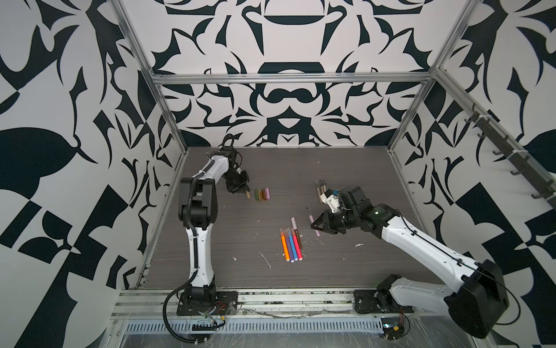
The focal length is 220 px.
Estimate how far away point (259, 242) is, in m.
0.89
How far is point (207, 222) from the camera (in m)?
0.61
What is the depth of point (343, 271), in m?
0.82
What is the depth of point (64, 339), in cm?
56.8
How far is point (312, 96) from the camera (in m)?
1.04
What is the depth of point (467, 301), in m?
0.40
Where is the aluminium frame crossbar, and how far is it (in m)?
(251, 78), 0.972 m
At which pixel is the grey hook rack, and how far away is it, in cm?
(517, 158), 59.6 cm
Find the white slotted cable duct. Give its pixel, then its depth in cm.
(345, 325), 71.3 cm
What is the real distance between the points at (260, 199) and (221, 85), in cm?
54.4
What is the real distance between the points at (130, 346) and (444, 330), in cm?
99.2
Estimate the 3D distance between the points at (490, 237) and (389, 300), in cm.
38.4
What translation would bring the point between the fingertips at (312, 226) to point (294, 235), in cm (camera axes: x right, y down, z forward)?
-5.5, 6.6, 12.6
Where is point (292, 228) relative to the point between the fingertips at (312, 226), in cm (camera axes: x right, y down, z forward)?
-6.2, 4.6, 14.5
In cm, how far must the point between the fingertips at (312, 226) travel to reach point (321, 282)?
21.0
